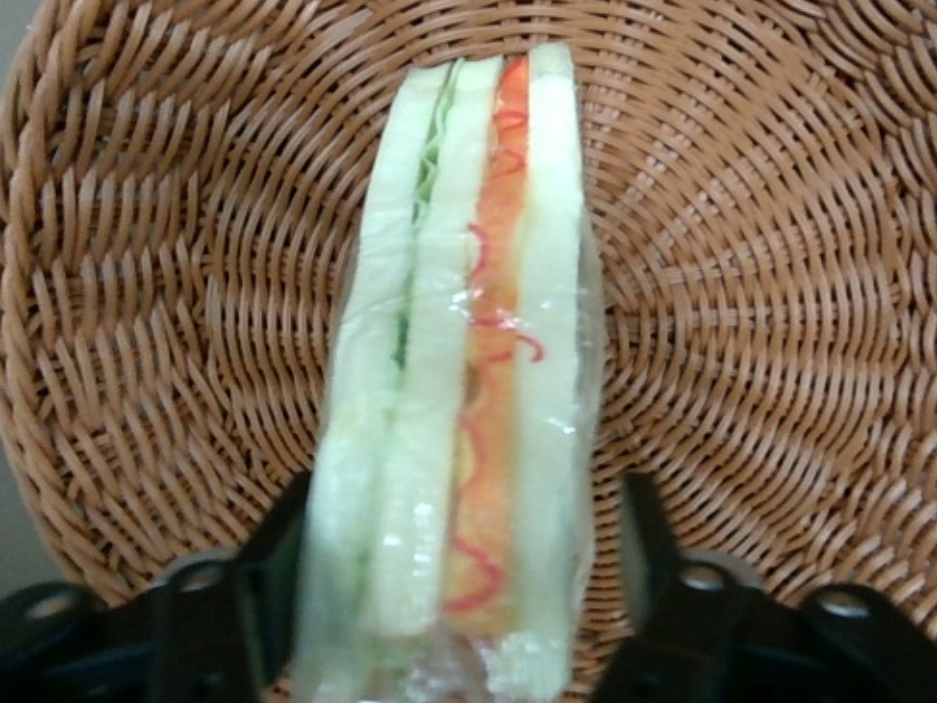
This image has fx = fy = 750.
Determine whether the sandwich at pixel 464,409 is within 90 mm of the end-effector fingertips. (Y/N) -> Y
